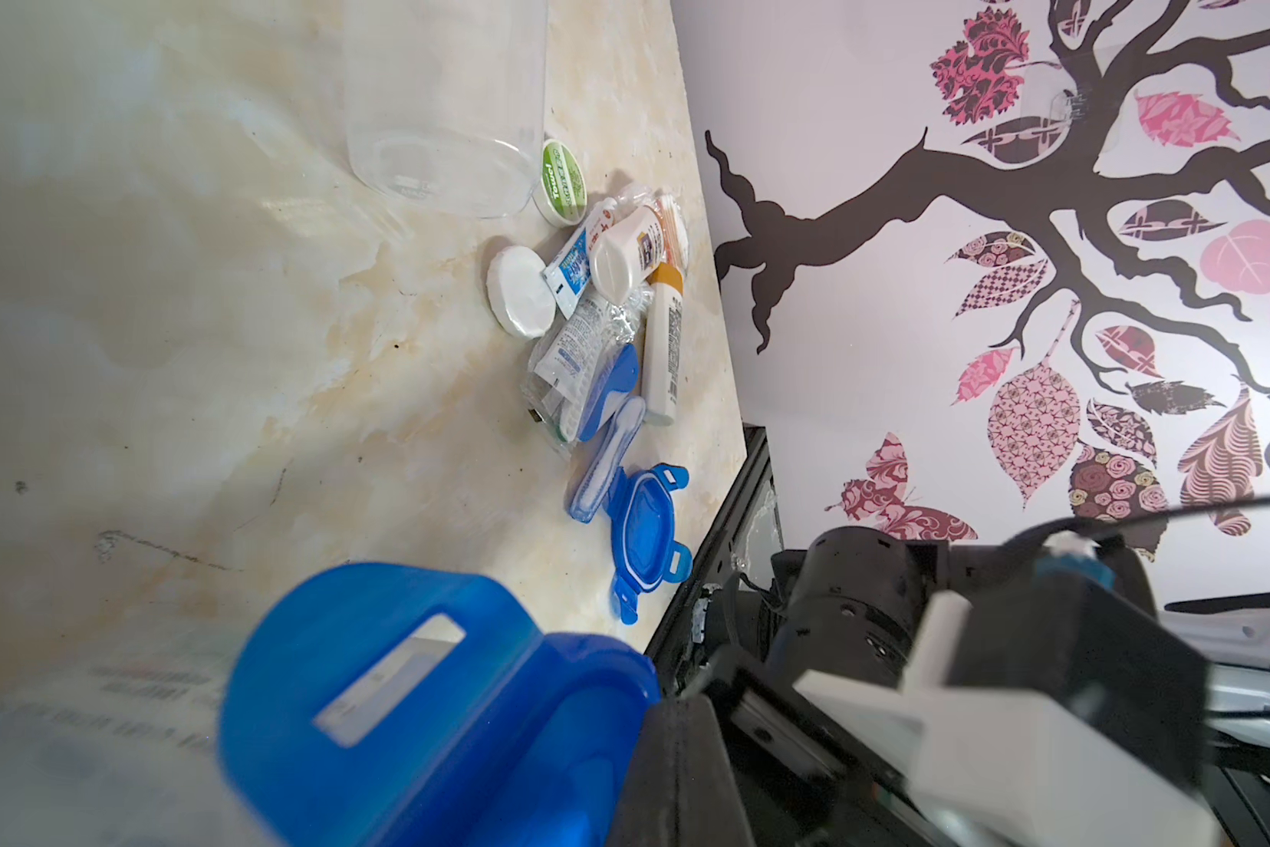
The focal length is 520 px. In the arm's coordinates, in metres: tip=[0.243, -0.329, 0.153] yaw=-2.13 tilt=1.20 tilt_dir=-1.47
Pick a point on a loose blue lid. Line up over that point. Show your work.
Loose blue lid: pixel (646, 532)
Going straight down, the gripper lands at: (242, 649)
Gap right in the image ≈ 0.269 m
Gap up in the image ≈ 0.028 m
Image right, in the arm's axes = (cos(yaw), sin(yaw)) = (cos(-2.13), sin(-2.13)) = (-0.531, -0.848)
Image up, in the arm's axes = (-sin(yaw), cos(yaw)) = (0.848, -0.531)
Move = gap right × image right + gap up × image up = 0.269 × (-0.531, -0.848) + 0.028 × (0.848, -0.531) = (-0.119, -0.243) m
Target = tip + move = (0.243, -0.329) + (-0.119, -0.243) = (0.124, -0.572) m
Distance to move = √((-0.119)² + (-0.243)²) = 0.271 m
Lined up to begin with (within 0.02 m)? 0.271 ≥ 0.02, so no
